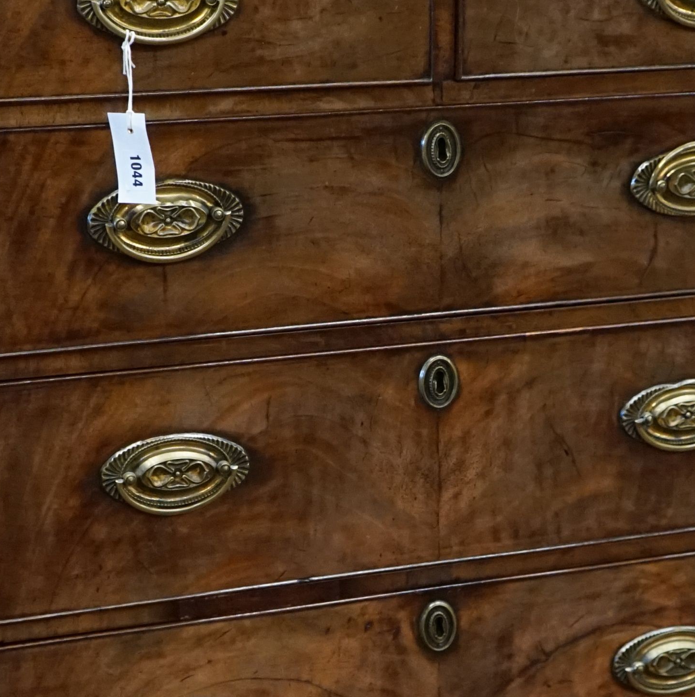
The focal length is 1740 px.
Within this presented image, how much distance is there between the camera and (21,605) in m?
1.49

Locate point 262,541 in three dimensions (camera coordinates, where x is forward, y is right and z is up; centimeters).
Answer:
(154, -8, -17)

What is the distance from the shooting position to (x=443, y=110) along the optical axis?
149 cm

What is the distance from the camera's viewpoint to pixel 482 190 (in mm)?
1520

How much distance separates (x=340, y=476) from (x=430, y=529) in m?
0.11

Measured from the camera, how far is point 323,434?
60.4 inches

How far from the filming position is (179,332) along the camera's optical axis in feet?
4.83

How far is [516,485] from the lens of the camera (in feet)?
5.26

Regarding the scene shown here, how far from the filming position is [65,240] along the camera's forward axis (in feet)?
4.66

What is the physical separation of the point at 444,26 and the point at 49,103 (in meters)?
0.33

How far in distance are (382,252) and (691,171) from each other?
11.5 inches

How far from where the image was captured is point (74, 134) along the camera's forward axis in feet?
4.59

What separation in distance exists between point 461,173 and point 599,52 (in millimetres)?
159

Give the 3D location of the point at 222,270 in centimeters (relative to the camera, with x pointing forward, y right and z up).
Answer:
(147, -10, 6)

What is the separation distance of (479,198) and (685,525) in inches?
15.6

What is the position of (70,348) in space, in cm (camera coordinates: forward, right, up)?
(145, -23, 0)

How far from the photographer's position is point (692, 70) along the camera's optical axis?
1.54m

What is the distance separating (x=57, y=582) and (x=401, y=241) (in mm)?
416
